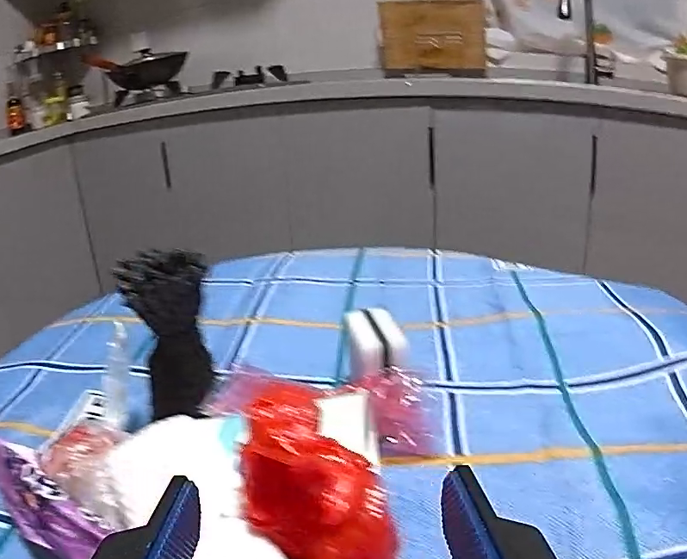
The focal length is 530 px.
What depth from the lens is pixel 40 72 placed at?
78.65 inches

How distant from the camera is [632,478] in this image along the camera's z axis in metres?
0.23

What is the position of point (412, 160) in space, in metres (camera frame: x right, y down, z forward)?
(0.188, -0.324, 1.415)

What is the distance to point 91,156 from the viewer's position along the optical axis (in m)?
1.70

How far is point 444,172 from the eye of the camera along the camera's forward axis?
1402mm

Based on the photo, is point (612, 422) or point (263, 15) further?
point (263, 15)

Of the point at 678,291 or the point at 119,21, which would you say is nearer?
the point at 678,291

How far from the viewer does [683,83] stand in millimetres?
1235

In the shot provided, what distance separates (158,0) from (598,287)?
2222 mm

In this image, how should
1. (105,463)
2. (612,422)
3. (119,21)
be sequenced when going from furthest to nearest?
(119,21), (612,422), (105,463)

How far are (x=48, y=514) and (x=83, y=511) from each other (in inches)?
0.68

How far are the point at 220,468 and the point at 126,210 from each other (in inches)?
68.29

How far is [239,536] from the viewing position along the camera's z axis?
159mm

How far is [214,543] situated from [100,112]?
1.92 meters

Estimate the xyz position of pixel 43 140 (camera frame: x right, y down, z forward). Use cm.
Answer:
(-100.3, -50.3, 156.4)

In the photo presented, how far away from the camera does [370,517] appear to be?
0.15 m

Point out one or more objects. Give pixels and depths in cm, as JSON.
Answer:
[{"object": "red plastic bag", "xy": [323, 499], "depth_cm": 14.7}]

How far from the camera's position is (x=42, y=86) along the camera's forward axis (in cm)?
203.4
